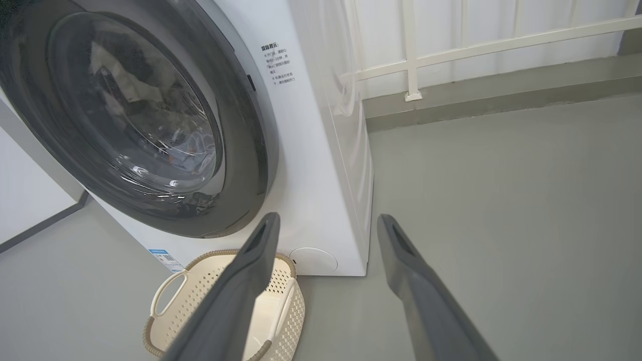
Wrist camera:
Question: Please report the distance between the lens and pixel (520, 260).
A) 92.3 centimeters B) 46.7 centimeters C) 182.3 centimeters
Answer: B

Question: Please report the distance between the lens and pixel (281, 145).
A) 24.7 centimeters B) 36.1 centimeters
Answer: B

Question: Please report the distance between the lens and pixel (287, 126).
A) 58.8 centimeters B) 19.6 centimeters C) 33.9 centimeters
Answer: C

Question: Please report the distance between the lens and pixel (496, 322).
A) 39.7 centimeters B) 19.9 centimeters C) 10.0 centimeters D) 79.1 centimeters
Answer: A

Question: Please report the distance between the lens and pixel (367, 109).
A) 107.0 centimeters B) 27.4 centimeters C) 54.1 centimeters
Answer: A

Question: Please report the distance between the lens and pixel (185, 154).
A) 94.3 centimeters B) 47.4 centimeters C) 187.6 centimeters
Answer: B

